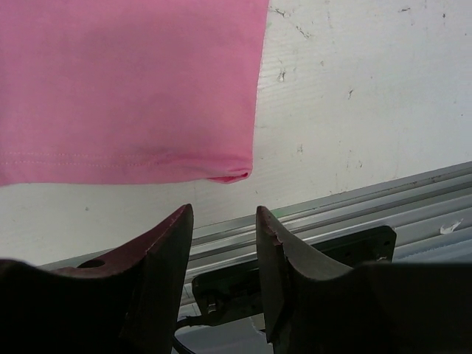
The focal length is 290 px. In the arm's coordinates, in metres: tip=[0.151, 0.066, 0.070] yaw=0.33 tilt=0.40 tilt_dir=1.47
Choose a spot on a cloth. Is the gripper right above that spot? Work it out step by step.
Cloth: pixel (123, 91)
Where the gripper would land: (212, 163)
Offset right in the image ~ -0.051 m
Offset up in the image ~ 0.050 m
Image right, in the arm's axes = (cos(yaw), sin(yaw)) = (cos(0.33), sin(0.33)) = (0.946, 0.324)
Image up, in the arm's axes = (-sin(yaw), cos(yaw)) = (-0.324, 0.946)
Move = offset right * image right + offset up * image up = -0.051 * (0.946, 0.324) + 0.050 * (-0.324, 0.946) = (-0.064, 0.031) m
Target = tip + move = (0.151, 0.066) + (-0.064, 0.031) = (0.087, 0.097) m
Distance to move = sqrt((-0.064)**2 + 0.031**2) = 0.071 m
Lined up (within 0.02 m)? 0.071 >= 0.02, so no
